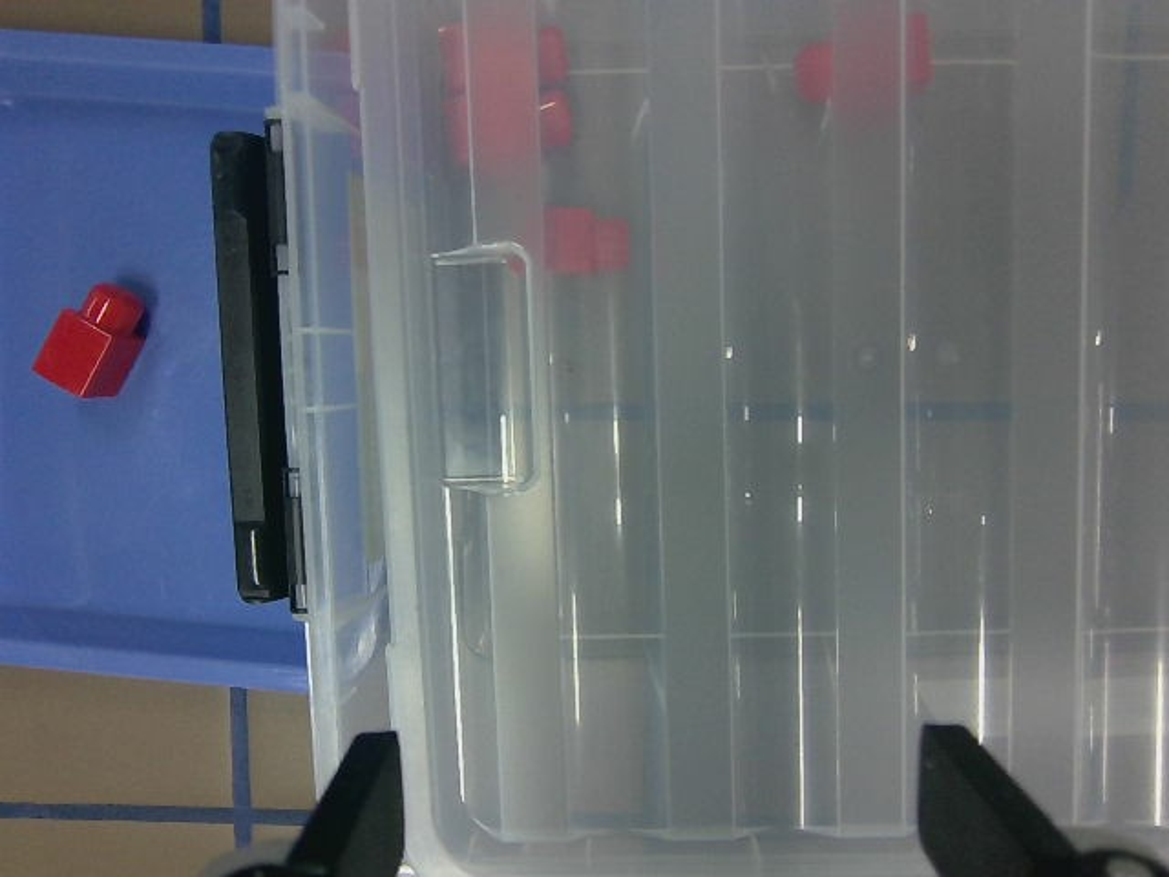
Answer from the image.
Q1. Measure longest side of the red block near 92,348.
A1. approximately 5.9 cm

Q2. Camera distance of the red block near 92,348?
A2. approximately 43.0 cm

